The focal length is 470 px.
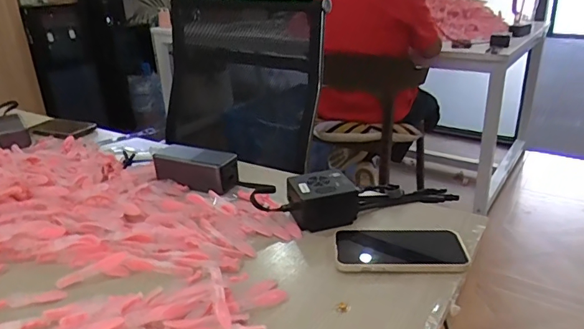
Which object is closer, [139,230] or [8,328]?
[8,328]

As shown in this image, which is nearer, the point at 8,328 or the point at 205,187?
the point at 8,328

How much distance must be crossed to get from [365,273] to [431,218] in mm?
137

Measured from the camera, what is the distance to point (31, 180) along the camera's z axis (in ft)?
2.222

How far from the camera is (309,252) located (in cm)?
55.2

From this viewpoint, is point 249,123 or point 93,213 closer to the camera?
point 93,213

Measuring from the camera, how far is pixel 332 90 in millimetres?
1483

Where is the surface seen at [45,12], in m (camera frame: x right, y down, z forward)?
(-1.310, -0.808, 2.480)

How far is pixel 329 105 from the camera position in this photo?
1608 mm

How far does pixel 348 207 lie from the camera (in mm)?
586

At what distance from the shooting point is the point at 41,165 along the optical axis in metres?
0.736

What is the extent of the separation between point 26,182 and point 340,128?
114.9 centimetres

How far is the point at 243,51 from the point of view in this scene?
2.014 metres

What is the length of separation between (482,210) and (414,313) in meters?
1.738

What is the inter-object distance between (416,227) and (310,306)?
0.171m

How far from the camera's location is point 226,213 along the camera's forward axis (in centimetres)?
60.7

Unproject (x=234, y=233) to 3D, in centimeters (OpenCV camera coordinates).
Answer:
(-7.1, 8.5, 57.5)

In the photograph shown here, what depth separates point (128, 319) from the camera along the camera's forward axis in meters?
0.437

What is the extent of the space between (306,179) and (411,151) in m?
1.864

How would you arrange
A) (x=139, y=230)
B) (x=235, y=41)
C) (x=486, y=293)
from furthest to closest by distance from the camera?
(x=235, y=41) > (x=486, y=293) > (x=139, y=230)

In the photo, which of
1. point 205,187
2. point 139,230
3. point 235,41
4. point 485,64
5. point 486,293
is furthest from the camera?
point 235,41

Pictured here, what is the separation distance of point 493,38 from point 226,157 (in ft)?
5.107

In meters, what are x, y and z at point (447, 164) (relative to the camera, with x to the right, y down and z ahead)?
(0.808, -0.002, 2.430)
